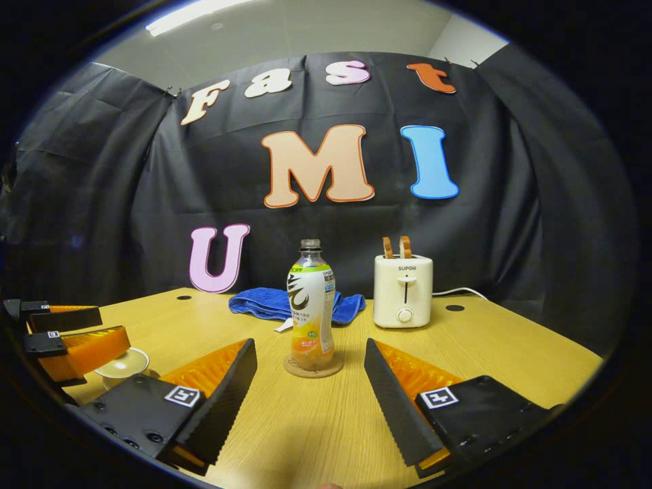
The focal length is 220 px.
From the camera, how far is the round coaster at (313, 367)?
A. 42.3 cm B. 25.1 cm
-> B. 25.1 cm
camera distance: pixel (348, 352) less than the cream toaster at (402, 291)?
A. No B. Yes
-> B. Yes
I'm trying to figure out if pixel (348, 320) or pixel (363, 173) is closer to the camera. Which?
A. pixel (348, 320) B. pixel (363, 173)
-> A. pixel (348, 320)
How much further away from here is pixel (360, 232) than pixel (380, 392)?
A. 52.7 cm B. 32.8 cm C. 20.4 cm
-> A. 52.7 cm
Quick one: depth of pixel (197, 194)?
A. 39.1 cm B. 71.8 cm
-> B. 71.8 cm
Give me the direct distance from pixel (380, 392) to the cream toaster at (402, 291).
A. 12.1 cm B. 7.7 cm C. 18.9 cm D. 29.7 cm
-> D. 29.7 cm
